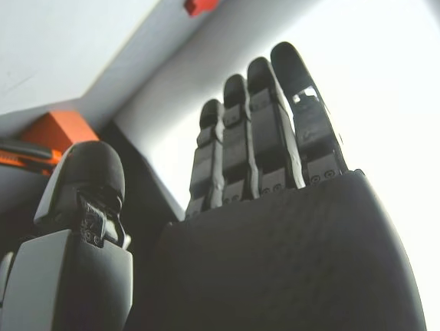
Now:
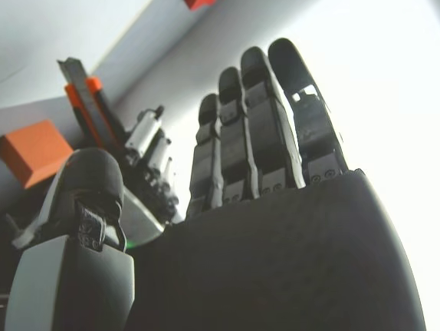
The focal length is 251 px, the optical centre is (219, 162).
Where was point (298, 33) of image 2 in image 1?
[298, 34]
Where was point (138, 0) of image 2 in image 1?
[139, 10]
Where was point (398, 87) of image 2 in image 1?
[397, 89]
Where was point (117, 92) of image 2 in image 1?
[124, 95]
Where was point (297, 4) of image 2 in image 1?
[295, 8]
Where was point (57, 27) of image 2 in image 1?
[63, 37]
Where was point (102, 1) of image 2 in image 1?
[105, 13]
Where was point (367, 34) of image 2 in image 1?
[364, 36]
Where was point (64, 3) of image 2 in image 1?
[70, 16]
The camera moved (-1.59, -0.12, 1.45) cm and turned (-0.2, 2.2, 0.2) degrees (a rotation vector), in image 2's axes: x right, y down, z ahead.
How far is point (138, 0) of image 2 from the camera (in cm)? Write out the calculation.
Match in image 1: (139, 10)
Lens distortion: small
With the camera's turn undone = (139, 10) rotated by (0.2, -2.2, -0.2) degrees = (128, 7)
Disparity in x = 128 - 138 = -10 px
Pixels from centre = 128 - 219 = -91 px
Depth = (focal length × move right - pixels from centre × move ahead) / disparity = (251 × (-1.59) - (-91) × 1.45) / (-10) = (-399.09 - (-131.95)) / (-10) = -267.14 / (-10) = 26.7 cm
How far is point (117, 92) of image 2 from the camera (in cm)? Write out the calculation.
Match in image 1: (124, 95)
Lens distortion: small
With the camera's turn undone = (124, 95) rotated by (0.2, -2.2, -0.2) degrees = (112, 93)
Disparity in x = 112 - 117 = -5 px, too small to triangulate
Depth ≈ 49.9 cm
